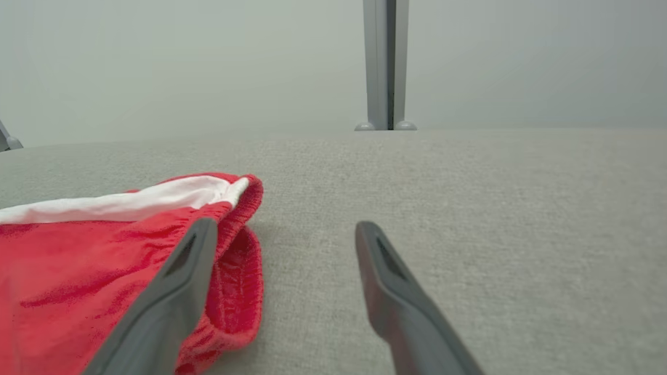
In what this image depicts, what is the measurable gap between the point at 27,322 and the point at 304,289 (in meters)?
0.147

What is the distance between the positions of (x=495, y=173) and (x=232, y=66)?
537mm

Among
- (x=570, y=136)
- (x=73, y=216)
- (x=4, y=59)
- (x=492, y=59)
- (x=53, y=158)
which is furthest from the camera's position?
(x=4, y=59)

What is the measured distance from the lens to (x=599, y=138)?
1.038 feet

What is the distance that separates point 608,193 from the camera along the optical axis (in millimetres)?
242

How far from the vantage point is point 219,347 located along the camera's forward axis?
0.147 m

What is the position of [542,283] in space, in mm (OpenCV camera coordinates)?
(102, 47, 182)

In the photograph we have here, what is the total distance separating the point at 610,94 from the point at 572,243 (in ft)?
1.618

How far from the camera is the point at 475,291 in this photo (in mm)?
180

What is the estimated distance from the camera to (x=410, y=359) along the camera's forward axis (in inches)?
2.71

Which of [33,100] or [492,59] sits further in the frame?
[33,100]

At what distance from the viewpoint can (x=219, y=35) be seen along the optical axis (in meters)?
0.630

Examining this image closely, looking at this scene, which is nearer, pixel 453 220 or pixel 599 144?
pixel 453 220

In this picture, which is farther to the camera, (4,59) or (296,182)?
(4,59)

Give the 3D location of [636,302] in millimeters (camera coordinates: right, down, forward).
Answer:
(138, 53, 170)

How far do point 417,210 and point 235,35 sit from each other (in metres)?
0.532

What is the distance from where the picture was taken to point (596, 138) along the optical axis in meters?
0.317

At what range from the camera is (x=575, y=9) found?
1.726ft

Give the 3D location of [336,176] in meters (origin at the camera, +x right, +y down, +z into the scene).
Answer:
(0.002, -0.009, 0.284)

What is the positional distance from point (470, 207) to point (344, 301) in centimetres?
11.0

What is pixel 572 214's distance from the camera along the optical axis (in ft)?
0.741

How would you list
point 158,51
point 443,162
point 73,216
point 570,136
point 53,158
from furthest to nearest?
point 158,51 → point 53,158 → point 570,136 → point 443,162 → point 73,216
